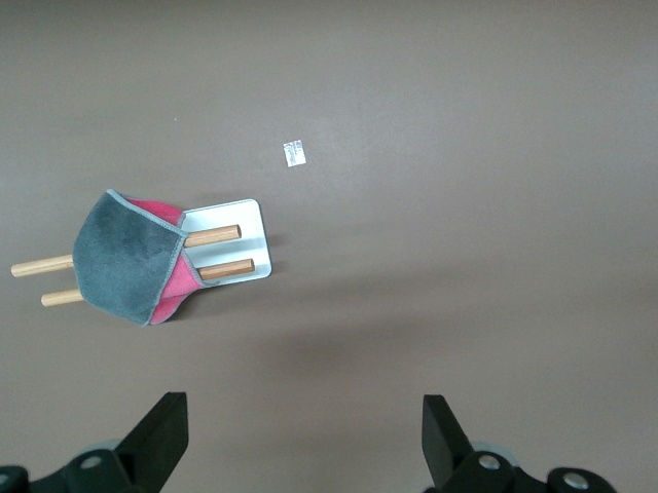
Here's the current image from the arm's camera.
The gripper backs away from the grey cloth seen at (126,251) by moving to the right.
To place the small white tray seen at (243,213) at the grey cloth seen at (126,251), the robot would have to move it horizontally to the left in the image.
